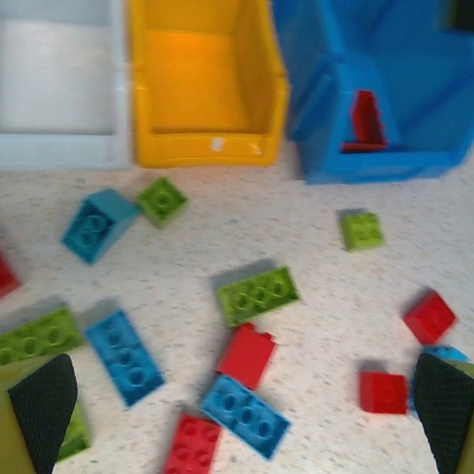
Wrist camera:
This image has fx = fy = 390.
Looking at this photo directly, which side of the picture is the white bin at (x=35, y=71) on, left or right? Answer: Left.
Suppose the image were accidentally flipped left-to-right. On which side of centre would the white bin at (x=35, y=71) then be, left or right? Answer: Right.
